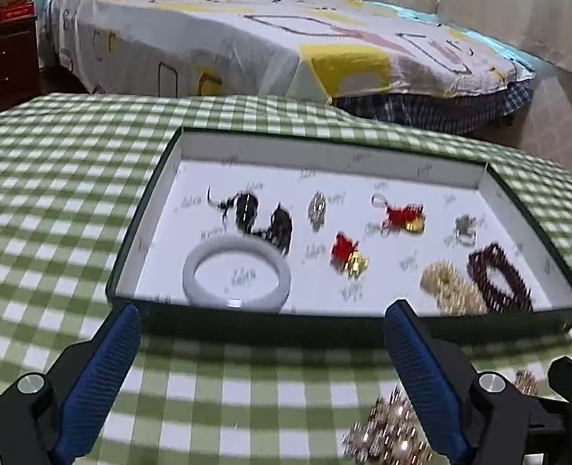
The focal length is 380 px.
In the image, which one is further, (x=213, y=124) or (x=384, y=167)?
(x=213, y=124)

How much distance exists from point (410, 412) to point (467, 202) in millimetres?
260

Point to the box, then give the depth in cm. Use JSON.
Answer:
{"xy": [534, 326], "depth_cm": 21.7}

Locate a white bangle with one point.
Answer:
(236, 273)

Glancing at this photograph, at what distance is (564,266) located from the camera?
24.8cm

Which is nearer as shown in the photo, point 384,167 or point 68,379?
point 68,379

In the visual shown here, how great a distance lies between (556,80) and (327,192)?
5.361 ft

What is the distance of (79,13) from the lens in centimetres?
120.4

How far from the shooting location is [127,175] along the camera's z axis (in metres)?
0.32

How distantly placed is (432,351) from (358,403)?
4.52 inches

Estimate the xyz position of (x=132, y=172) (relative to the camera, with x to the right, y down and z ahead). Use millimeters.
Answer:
(-141, -54, 327)

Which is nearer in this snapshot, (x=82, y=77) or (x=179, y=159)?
(x=179, y=159)

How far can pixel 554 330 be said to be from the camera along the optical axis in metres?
0.23

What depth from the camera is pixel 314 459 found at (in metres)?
0.16

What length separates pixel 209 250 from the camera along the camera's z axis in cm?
25.3

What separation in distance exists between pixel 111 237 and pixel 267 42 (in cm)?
44.5

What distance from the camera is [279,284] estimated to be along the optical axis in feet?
0.79

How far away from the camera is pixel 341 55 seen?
0.57 metres

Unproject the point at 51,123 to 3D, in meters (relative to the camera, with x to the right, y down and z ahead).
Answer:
(-0.284, -0.130, 0.385)
